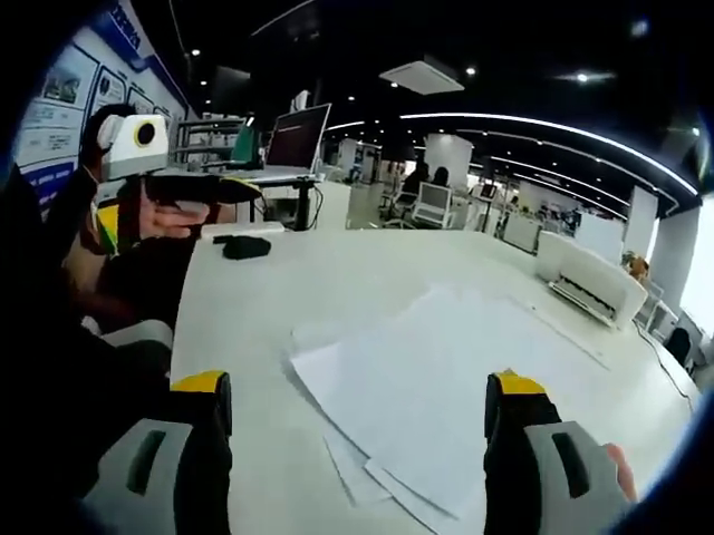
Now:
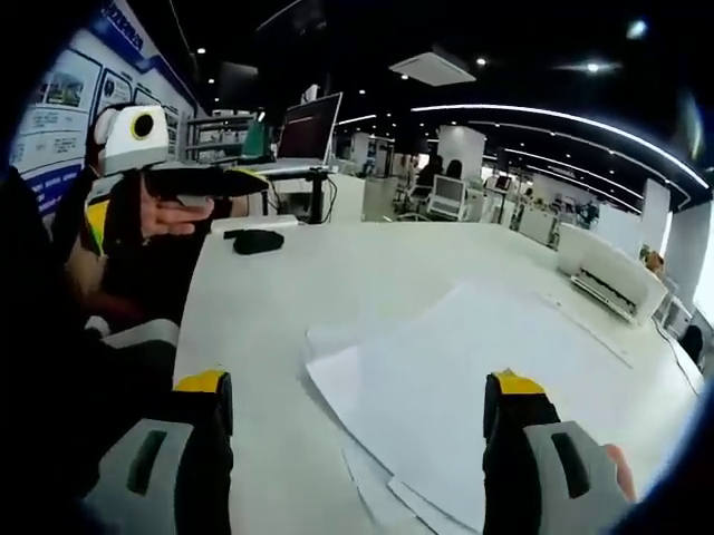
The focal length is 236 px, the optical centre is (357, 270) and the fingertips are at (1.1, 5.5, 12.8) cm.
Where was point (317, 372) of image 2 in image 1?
[301, 367]
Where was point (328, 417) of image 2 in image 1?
[311, 407]
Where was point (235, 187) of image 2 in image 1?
[230, 195]
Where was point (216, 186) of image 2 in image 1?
[212, 194]
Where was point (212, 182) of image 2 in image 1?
[208, 189]
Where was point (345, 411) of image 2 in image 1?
[327, 402]
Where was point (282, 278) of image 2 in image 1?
[269, 281]
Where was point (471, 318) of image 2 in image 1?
[448, 321]
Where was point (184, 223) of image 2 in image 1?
[180, 227]
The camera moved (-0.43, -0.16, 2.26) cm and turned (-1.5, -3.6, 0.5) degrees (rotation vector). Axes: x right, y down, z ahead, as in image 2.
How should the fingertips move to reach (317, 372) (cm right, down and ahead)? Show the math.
In image 1: (301, 367)
Lens distortion: small
Without the rotation = (301, 367) rotated by (1.5, 3.6, -0.5) degrees = (318, 359)
Disparity in y = 359 - 372 = -13 px
Pixels from centre = 359 - 270 = 89 px
Depth = (focal length * move down - pixels from centre * move ahead) / disparity = (236 * (-0.16) - 89 * 2.26) / (-13) = (-37.76 - 201.14) / (-13) = -238.9 / (-13) = 18.4 cm
Right of the camera: about -3.4 cm
Down from the camera: about 8.7 cm
From the fingertips = (right, down, depth) - fingertips = (-3.4, 8.7, 18.4) - (1.1, 5.5, 12.8) = (-4.5, 3.2, 5.6) cm
If I closed now, would that point be between the fingertips? no
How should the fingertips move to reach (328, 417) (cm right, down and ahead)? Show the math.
In image 1: (311, 407)
Lens distortion: too large to triangulate
Depth by eye: about 15.5 cm
Right of the camera: about -2.2 cm
Down from the camera: about 11.4 cm
From the fingertips = (right, down, depth) - fingertips = (-2.2, 11.4, 15.5) - (1.1, 5.5, 12.8) = (-3.3, 5.9, 2.7) cm
If I closed now, would that point be between the fingertips? no
